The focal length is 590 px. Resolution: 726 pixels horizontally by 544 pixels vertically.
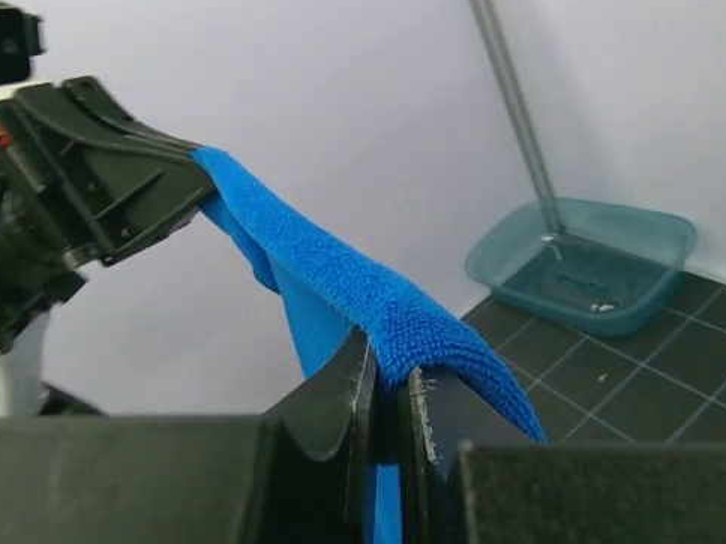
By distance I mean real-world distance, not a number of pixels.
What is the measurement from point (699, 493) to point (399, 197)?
979mm

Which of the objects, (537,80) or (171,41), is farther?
(537,80)

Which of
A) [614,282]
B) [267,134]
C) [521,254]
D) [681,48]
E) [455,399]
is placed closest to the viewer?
[455,399]

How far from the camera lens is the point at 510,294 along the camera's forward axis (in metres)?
0.99

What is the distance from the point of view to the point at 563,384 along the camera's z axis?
0.84 metres

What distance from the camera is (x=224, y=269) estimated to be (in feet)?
2.96

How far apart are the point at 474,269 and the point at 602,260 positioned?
0.22 m

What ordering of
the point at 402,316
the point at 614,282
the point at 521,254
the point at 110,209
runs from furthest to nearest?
the point at 521,254 > the point at 614,282 > the point at 110,209 > the point at 402,316

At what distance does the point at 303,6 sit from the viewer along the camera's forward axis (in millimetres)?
831

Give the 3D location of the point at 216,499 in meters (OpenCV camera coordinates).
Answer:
(-0.009, 0.013, 0.035)

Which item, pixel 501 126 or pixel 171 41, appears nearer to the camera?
pixel 171 41

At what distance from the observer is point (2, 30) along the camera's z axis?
0.34 meters

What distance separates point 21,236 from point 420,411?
345mm

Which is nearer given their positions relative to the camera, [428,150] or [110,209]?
[110,209]

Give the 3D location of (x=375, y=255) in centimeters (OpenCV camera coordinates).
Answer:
(2.3, -2.9, 101.4)

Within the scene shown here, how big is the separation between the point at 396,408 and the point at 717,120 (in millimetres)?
788

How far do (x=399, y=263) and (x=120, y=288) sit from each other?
0.45 metres

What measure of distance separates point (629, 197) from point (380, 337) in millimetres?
950

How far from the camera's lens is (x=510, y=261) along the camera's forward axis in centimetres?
109.5

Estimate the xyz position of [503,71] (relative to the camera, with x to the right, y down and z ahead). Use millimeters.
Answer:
(241, -345, 987)

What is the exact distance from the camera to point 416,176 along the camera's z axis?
99.9cm

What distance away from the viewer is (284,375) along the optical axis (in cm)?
100.9

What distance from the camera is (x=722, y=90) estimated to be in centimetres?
68.7
